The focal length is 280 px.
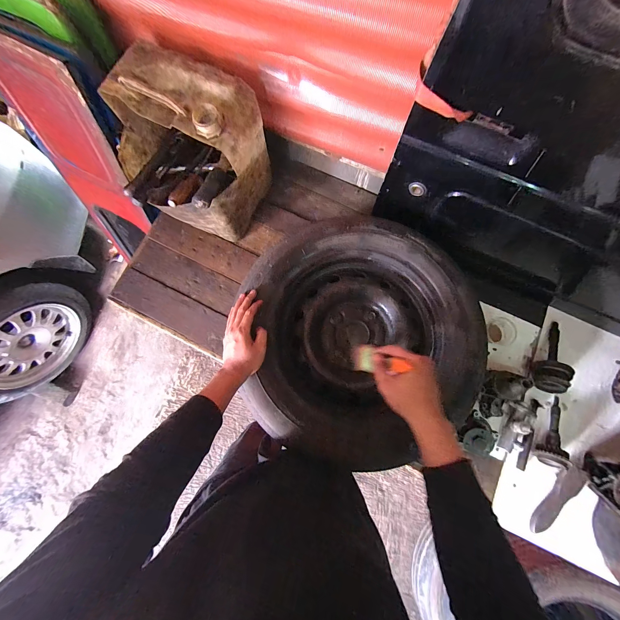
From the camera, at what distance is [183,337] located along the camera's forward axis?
740mm

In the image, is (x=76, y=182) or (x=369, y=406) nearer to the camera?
(x=369, y=406)

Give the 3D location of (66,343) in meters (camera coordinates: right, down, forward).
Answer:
(-1.176, 0.163, 1.350)

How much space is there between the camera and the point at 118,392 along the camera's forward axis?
4.548ft

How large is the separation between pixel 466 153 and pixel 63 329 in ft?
5.55

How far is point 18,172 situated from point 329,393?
51.51 inches

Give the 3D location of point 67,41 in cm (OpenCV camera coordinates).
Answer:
(-49.6, -54.9, 57.2)

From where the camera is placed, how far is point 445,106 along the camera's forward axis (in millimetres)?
417

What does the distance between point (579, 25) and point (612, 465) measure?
796 mm

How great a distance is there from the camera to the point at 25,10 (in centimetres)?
55.5

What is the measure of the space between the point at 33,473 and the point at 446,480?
1.84 metres

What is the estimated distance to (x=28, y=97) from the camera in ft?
2.31

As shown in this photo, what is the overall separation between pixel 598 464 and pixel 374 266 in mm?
675

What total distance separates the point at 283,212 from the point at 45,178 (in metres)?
0.98

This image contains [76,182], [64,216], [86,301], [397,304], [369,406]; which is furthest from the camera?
[86,301]

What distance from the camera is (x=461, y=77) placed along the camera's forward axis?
1.241 ft

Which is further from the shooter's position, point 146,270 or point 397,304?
point 146,270

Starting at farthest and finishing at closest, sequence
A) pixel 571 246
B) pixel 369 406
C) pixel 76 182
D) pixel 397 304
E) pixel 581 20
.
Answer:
pixel 76 182 > pixel 571 246 > pixel 397 304 > pixel 369 406 > pixel 581 20

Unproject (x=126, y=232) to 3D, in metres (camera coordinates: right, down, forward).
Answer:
(-0.744, -0.313, 1.135)

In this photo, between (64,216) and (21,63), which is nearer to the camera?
(21,63)

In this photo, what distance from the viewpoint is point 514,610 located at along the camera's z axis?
307mm

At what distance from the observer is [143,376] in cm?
139.7

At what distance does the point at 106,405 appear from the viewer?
1393 millimetres
